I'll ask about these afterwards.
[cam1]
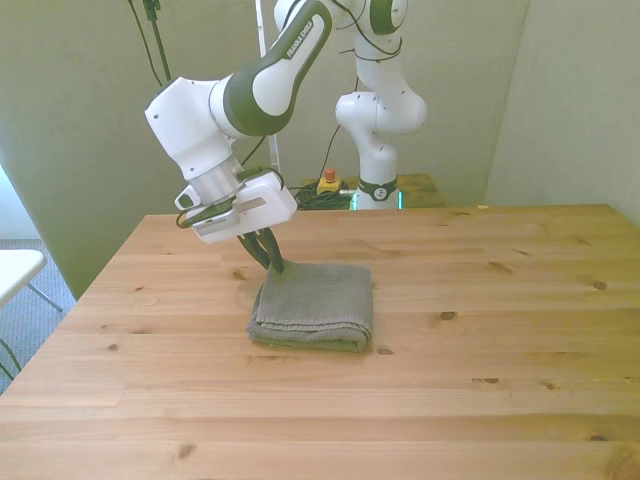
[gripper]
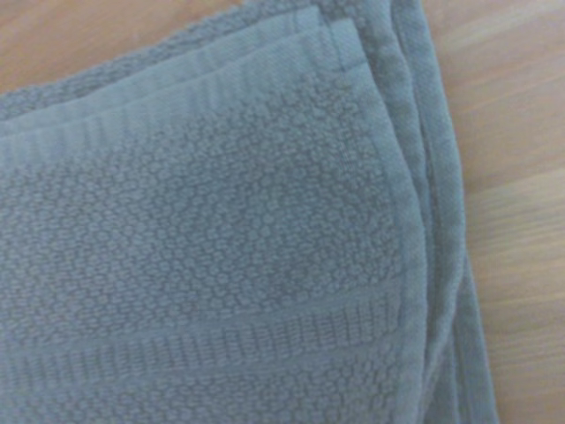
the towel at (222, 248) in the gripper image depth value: 200 mm
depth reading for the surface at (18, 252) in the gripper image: 207 mm
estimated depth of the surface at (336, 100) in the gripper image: 168 mm
